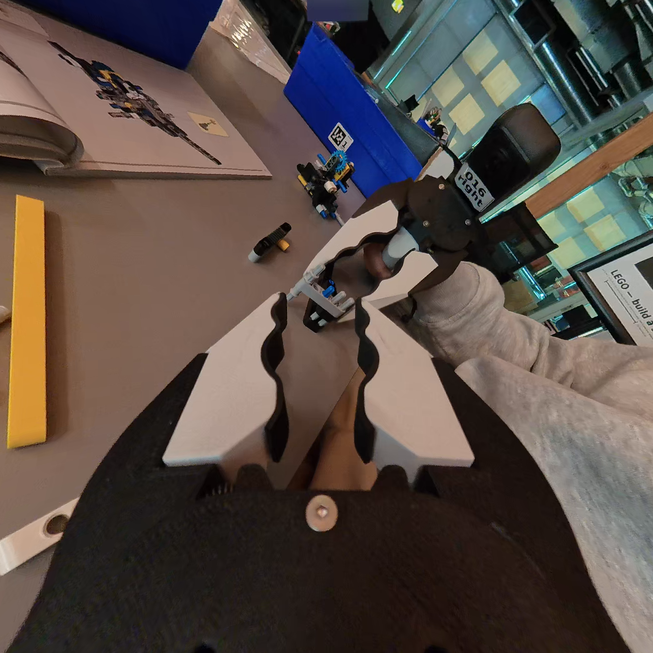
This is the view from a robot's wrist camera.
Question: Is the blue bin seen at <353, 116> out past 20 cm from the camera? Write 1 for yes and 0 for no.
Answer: 1

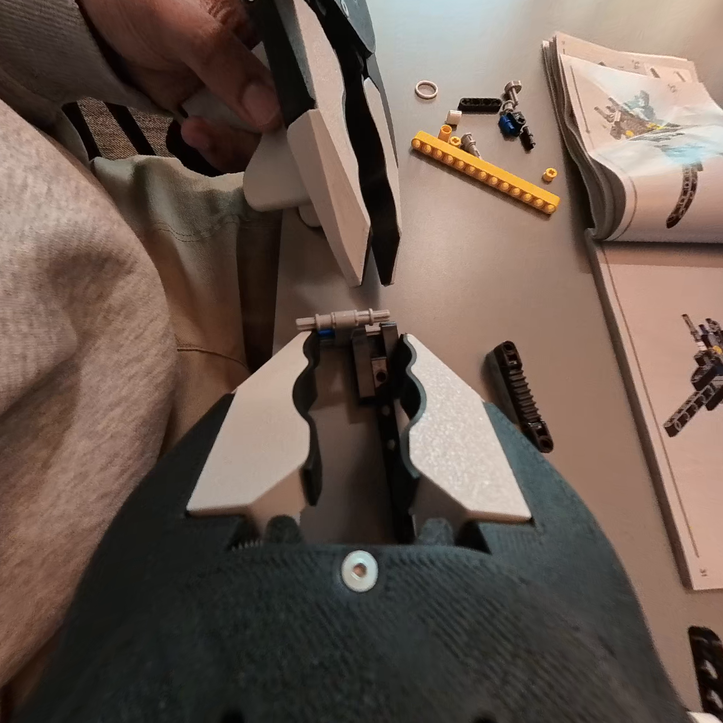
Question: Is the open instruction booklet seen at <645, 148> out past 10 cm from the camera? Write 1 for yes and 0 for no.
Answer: 1

